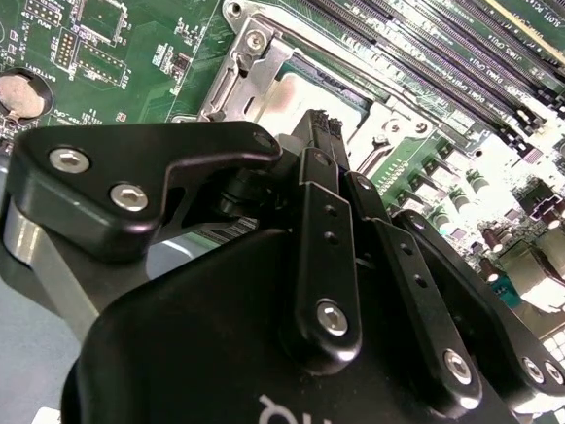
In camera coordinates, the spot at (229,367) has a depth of 6.1 cm.
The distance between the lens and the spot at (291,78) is 15.8 cm.
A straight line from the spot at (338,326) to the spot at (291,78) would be 11.7 cm long.
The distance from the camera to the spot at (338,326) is 6.9 cm.
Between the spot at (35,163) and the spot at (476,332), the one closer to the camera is the spot at (35,163).
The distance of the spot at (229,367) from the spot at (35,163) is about 5.0 cm.
